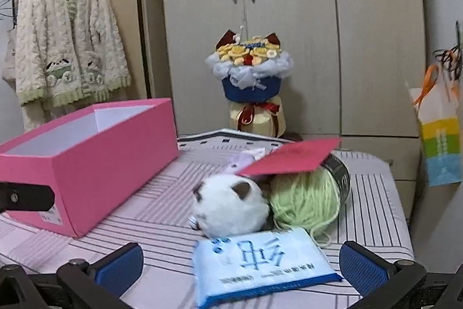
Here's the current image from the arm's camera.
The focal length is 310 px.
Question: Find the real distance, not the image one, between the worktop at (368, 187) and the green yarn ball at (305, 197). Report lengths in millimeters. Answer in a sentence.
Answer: Measured point to point, the worktop at (368, 187) and the green yarn ball at (305, 197) are 178 mm apart.

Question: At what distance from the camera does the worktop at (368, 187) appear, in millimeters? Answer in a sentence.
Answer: The range from the camera to the worktop at (368, 187) is 430 mm.

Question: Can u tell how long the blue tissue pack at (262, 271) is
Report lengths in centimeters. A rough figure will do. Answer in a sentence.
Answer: The length of the blue tissue pack at (262, 271) is about 12 cm.

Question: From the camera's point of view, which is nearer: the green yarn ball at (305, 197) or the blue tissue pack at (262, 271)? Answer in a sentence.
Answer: In this photo, of the green yarn ball at (305, 197) and the blue tissue pack at (262, 271), the one closer to the camera is the blue tissue pack.

